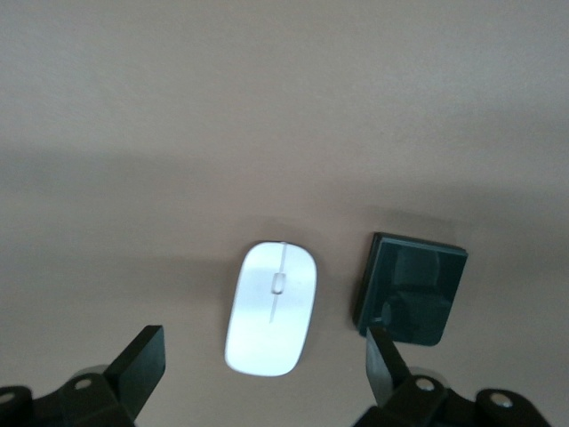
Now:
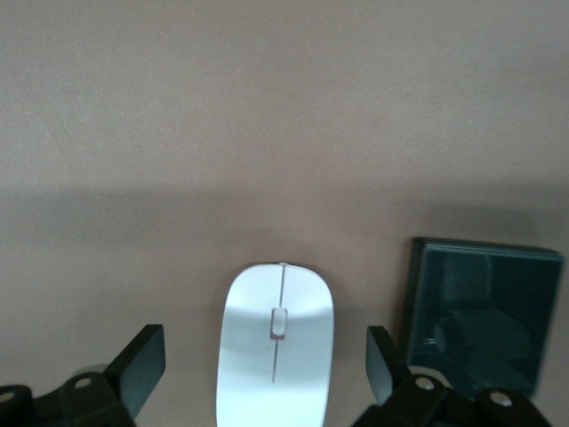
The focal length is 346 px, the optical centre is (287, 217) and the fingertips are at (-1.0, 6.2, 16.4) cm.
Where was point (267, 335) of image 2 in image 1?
[269, 291]
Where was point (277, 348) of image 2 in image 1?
[276, 300]
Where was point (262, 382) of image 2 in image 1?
[262, 323]
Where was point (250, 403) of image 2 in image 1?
[252, 337]
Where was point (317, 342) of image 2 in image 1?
[303, 299]
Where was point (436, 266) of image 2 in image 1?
[387, 253]
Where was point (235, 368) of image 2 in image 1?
[244, 313]
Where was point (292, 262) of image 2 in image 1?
[290, 242]
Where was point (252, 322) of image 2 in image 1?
[259, 282]
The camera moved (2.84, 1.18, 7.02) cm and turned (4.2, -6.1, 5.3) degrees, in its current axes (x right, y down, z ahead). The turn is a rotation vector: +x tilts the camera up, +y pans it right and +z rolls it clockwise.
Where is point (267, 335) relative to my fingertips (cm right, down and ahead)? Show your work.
Match in image 1: (269, 291)
Lens distortion: small
Corrected for the turn = (269, 291) rotated by (-4.2, 6.1, -5.3) degrees = (314, 318)
Parallax in x = 314 - 267 = 47 px
Pixels from centre = 314 - 287 = 27 px
Depth = (focal length × move right - pixels from centre × move ahead) / parallax = (346 × 2.84 - 27 × 7.02) / 47 = (982.64 - 189.54) / 47 = 793.1 / 47 = 16.9 cm
Right of the camera = (x - centre x) × depth / focal length = (267 - 287) × 16.9 / 346 = -1.0 cm
Down from the camera = (y - centre y) × depth / focal length = (335 - 217) × 16.9 / 346 = 5.8 cm
From the fingertips = (right, down, depth) - fingertips = (-1.0, 5.8, 16.9) - (-1.0, 6.2, 16.4) = (0.0, -0.4, 0.5) cm
Would the fingertips close on that exact spot? maybe
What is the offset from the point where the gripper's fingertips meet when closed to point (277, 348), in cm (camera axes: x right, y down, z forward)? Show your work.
Match in image 1: (276, 300)
Lens distortion: small
Corrected for the turn = (276, 300) rotated by (-4.2, 6.1, -5.3) degrees = (322, 327)
Parallax in x = 322 - 277 = 45 px
Pixels from centre = 322 - 287 = 35 px
Depth = (focal length × move right - pixels from centre × move ahead) / parallax = (346 × 2.84 - 35 × 7.02) / 45 = (982.64 - 245.7) / 45 = 736.94 / 45 = 16.4 cm
Right of the camera = (x - centre x) × depth / focal length = (277 - 287) × 16.4 / 346 = -0.5 cm
Down from the camera = (y - centre y) × depth / focal length = (348 - 217) × 16.4 / 346 = 6.2 cm
From the fingertips = (right, down, depth) - fingertips = (-0.5, 6.2, 16.4) - (-1.0, 6.2, 16.4) = (0.5, 0.0, 0.0) cm
Would the fingertips close on that exact spot? yes
